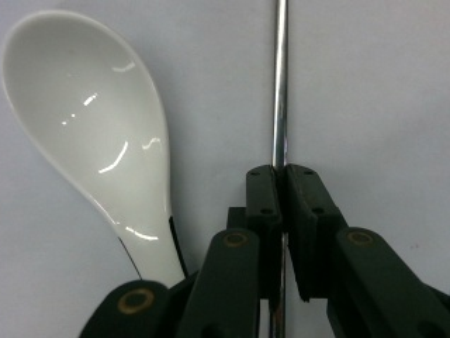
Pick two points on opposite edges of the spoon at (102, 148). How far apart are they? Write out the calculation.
Physical span ≈ 4.3 cm
Edge pixels: (66, 178), (160, 101)
Span in pixels = √((160 − 66)² + (178 − 101)²) = 122 px
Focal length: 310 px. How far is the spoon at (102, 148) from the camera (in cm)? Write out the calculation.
Depth = focal length × physical span / span in pixels = 310 × 4.3 / 122 = 10.9 cm
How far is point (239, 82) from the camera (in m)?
0.10
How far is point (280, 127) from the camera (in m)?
0.11
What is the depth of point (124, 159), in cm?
10.8
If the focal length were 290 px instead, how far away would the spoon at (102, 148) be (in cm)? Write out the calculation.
Depth = focal length × physical span / span in pixels = 290 × 4.3 / 122 = 10.2 cm
